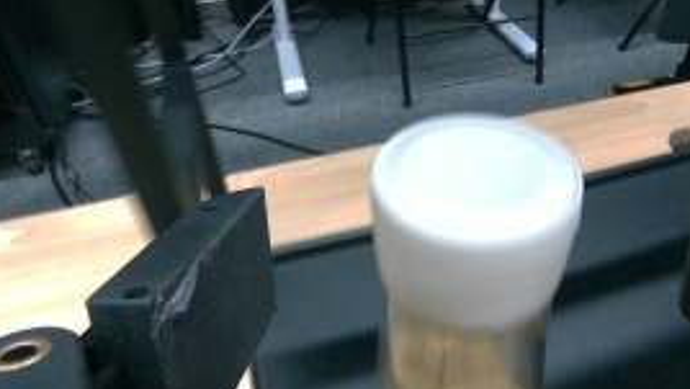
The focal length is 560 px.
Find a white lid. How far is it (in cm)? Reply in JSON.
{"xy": [475, 176], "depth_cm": 14.2}
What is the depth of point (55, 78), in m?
1.40
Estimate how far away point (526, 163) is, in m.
0.14
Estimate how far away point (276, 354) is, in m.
0.27
